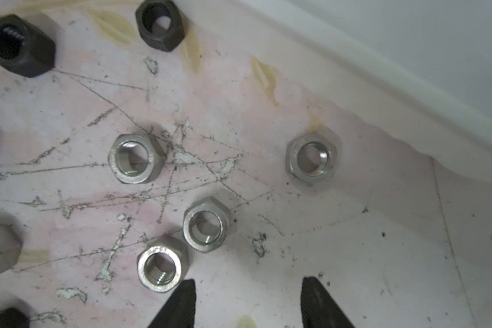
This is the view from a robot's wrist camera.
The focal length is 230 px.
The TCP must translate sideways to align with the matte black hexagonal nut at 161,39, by 43 millimetres left.
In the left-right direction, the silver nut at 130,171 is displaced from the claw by 62 millimetres left.
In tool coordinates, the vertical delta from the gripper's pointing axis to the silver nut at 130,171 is 31 millimetres up.
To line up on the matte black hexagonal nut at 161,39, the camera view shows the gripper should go up.
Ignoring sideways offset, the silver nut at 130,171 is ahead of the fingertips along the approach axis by 41 millimetres.
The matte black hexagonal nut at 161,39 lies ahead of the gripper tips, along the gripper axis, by 63 millimetres.
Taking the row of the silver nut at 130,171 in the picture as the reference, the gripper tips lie below it.
